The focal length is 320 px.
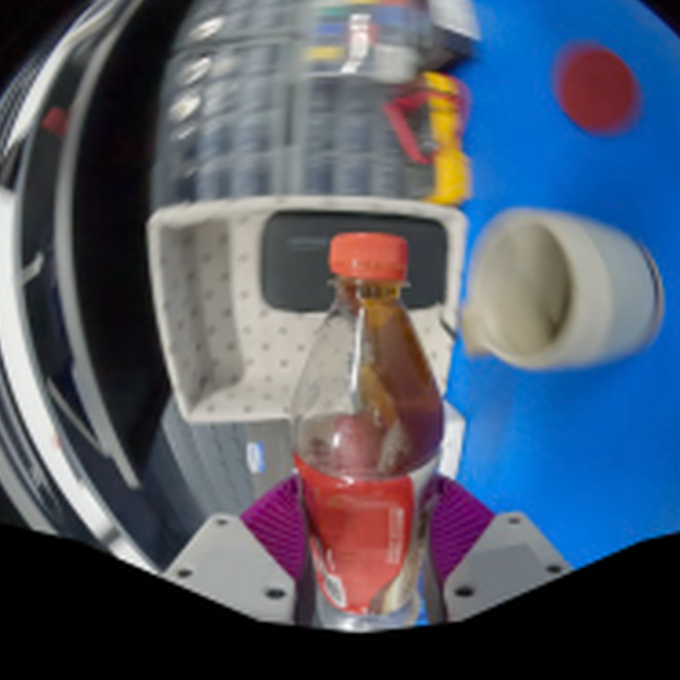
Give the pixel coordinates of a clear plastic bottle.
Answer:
(361,449)

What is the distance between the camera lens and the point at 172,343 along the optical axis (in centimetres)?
31.9

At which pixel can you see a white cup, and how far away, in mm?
[558,289], 163 mm

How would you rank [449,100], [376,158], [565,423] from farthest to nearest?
[376,158], [449,100], [565,423]

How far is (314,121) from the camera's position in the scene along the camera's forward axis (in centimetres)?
33.8

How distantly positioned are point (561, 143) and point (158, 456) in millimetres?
907

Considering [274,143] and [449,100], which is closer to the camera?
[449,100]

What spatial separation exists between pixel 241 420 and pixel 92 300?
233 mm

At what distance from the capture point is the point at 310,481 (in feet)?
0.317

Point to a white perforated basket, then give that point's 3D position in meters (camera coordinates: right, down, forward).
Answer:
(238, 318), at (-0.131, -0.028, 0.395)

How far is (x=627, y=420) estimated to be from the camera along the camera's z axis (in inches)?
5.50

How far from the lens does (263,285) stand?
318 mm

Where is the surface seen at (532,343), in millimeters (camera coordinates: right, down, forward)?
(105, 2, 151)

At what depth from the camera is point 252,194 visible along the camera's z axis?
0.360m

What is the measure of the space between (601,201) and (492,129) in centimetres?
15.9

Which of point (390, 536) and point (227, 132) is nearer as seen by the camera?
point (390, 536)

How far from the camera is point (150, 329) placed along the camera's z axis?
49.1cm

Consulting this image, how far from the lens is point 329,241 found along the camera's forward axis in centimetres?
30.9

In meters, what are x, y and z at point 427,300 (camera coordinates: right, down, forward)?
(0.101, -0.047, 0.360)

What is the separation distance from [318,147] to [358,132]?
0.058 meters
